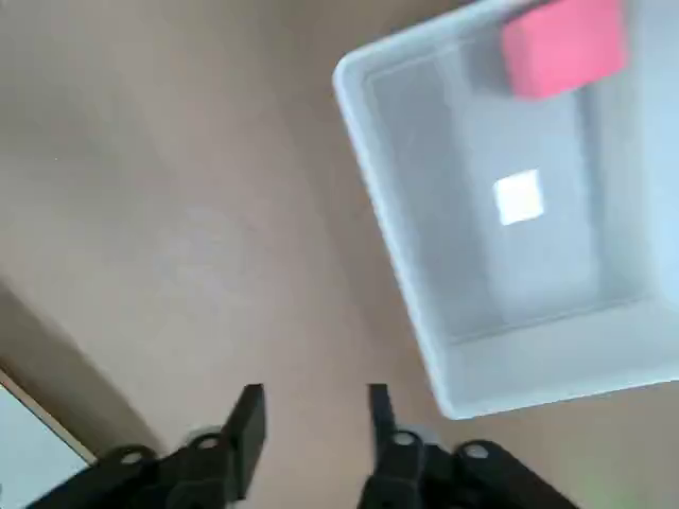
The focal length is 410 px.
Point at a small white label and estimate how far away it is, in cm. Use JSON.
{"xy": [517, 191], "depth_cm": 39.2}
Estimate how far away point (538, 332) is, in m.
0.441
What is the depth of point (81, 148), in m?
0.421
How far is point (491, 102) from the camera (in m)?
0.363
